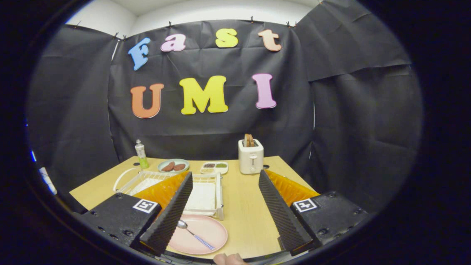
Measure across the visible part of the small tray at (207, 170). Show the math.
Physical size: about 16.0 cm
Edges: (200, 168), (228, 168)
Size in the image = 228 - 200 = 28 px
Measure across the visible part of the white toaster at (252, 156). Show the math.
Physical size: about 12.4 cm
Edges: (238, 157), (263, 156)
Size in the image = sqrt((263 - 238)^2 + (157 - 156)^2) = 25 px
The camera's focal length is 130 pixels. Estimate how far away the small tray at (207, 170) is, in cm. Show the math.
Distance from the camera = focal length * physical size / size in the image = 130 * 16.0 / 28 = 74.3 cm
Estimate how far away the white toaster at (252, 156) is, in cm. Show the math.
Distance from the camera = focal length * physical size / size in the image = 130 * 12.4 / 25 = 64.5 cm
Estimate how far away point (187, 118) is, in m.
0.970
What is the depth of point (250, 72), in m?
0.968
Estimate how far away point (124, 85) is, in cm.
88.1
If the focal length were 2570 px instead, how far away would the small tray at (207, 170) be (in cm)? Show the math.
Distance from the camera = focal length * physical size / size in the image = 2570 * 16.0 / 28 = 1468.6 cm
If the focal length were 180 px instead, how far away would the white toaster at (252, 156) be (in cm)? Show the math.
Distance from the camera = focal length * physical size / size in the image = 180 * 12.4 / 25 = 89.3 cm
